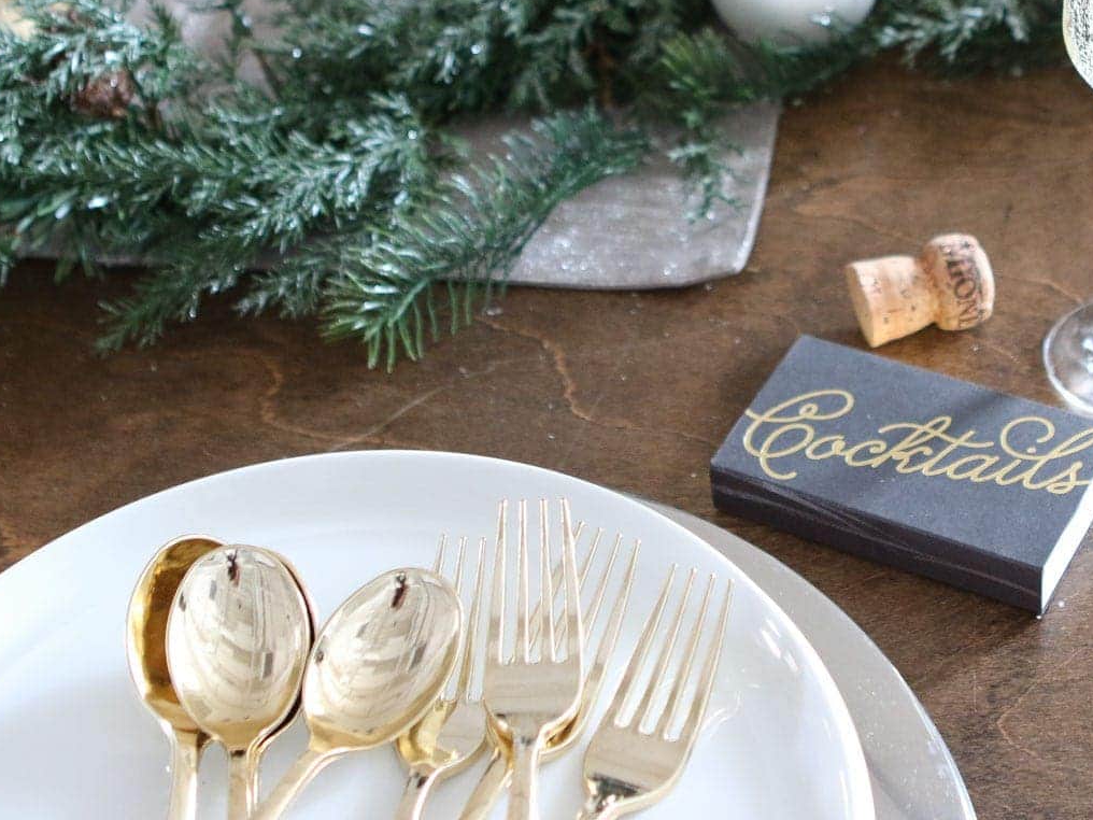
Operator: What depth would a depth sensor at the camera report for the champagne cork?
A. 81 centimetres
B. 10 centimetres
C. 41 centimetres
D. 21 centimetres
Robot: A. 81 centimetres
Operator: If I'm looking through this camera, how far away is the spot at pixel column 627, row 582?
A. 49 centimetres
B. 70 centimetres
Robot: B. 70 centimetres
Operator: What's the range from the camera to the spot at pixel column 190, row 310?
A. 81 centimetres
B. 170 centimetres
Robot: A. 81 centimetres
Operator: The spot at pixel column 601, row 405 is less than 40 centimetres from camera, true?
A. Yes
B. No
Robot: B. No
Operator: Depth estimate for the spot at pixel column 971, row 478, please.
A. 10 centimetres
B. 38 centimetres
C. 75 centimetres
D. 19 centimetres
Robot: C. 75 centimetres
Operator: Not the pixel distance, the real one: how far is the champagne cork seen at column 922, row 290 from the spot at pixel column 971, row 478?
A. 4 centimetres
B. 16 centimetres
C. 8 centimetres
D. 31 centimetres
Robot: C. 8 centimetres
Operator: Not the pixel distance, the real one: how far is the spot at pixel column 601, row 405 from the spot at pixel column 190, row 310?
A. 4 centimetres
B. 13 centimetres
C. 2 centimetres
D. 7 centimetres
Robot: B. 13 centimetres
